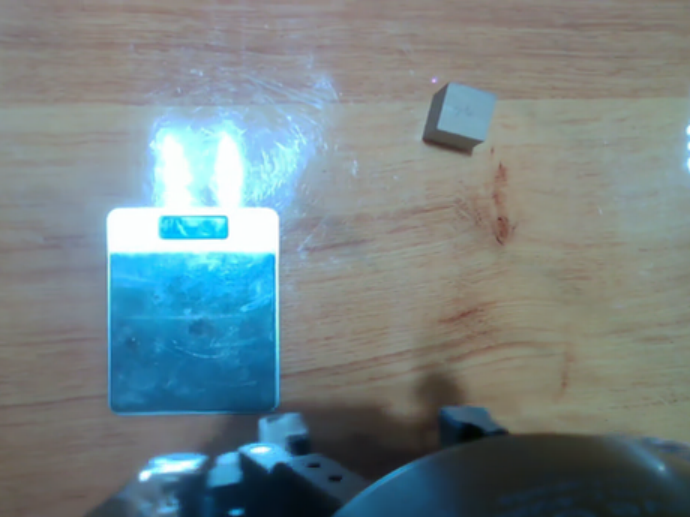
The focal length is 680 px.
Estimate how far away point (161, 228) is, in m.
0.417
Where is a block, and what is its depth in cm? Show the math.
Position in the image: (462, 104)
Edge pixels: (452, 145), (467, 86)
Size in pixels = sqrt((467 - 452)^2 + (145 - 86)^2) = 61 px
True size: about 3.6 cm
Depth = focal length * true size / size in pixels = 680 * 3.6 / 61 = 40.1 cm
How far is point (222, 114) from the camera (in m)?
0.428
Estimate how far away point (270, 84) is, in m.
0.429
